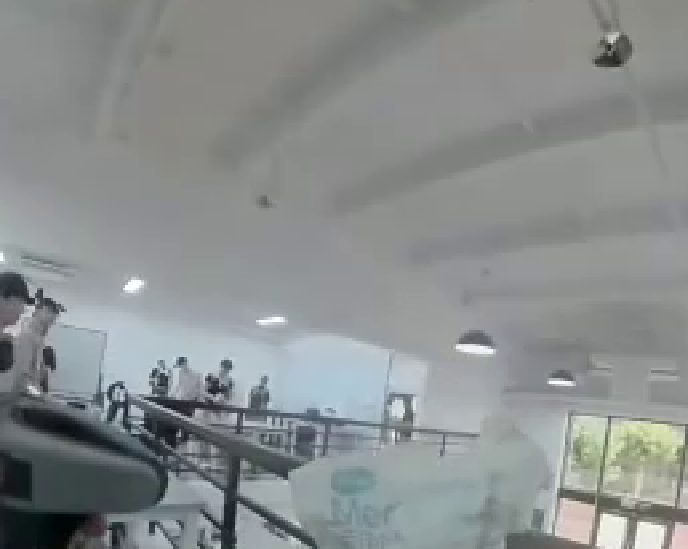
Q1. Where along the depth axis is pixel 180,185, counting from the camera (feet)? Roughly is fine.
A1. 18 ft

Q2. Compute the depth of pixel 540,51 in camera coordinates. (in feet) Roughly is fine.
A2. 9 ft

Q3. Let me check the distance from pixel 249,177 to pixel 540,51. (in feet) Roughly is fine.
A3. 12 ft

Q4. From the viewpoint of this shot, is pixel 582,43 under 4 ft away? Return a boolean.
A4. false

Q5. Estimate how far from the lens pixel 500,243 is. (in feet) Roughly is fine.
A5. 17 ft

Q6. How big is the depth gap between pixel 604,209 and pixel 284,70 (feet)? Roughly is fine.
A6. 2 ft

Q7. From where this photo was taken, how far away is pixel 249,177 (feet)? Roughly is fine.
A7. 17 ft

